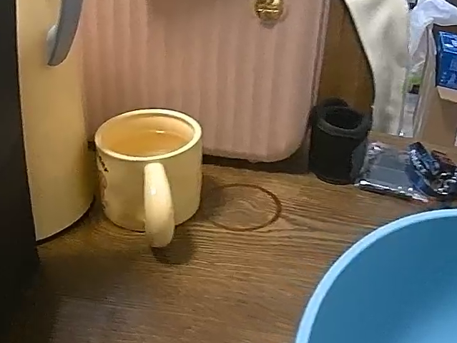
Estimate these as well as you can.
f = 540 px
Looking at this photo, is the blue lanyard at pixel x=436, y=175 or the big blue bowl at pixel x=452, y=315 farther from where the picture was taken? The more distant is the blue lanyard.
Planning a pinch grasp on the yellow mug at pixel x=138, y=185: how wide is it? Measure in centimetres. That'd be about 9.0 cm.
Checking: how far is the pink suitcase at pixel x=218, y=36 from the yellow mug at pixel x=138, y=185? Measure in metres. Close to 0.162 m.
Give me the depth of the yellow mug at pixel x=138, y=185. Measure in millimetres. Close to 434 mm.
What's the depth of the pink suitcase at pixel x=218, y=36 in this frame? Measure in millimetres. Looks like 470 mm.
